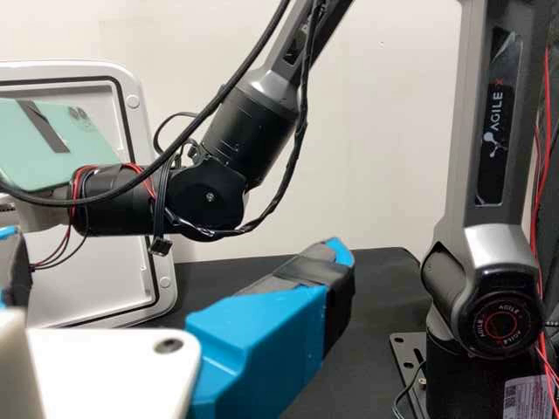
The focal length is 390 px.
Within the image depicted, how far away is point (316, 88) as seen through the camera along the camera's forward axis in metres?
0.671

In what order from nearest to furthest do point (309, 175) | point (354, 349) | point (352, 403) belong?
point (352, 403) < point (354, 349) < point (309, 175)

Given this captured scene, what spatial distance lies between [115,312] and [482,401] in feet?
1.501

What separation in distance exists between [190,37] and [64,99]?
9.89 inches

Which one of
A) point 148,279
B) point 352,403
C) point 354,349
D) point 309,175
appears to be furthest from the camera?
point 309,175

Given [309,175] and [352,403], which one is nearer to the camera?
[352,403]

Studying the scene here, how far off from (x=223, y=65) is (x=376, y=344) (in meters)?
0.492

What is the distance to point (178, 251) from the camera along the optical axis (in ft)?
2.455

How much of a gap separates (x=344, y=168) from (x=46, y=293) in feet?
1.644

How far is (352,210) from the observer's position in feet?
2.404

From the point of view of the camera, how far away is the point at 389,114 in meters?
0.686

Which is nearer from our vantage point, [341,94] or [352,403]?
[352,403]

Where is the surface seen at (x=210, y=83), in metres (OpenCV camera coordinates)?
(-0.114, -0.217, 0.665)

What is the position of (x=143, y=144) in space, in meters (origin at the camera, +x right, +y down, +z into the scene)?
(-0.178, -0.089, 0.521)

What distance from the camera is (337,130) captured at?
691 millimetres

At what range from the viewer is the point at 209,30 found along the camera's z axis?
64.3 cm

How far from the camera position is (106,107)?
1.640 feet

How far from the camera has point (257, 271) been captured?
0.700m

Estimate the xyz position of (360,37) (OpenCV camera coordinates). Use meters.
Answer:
(0.137, -0.287, 0.651)

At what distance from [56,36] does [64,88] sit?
236mm

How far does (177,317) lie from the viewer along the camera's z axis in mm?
574

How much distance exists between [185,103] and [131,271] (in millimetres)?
299
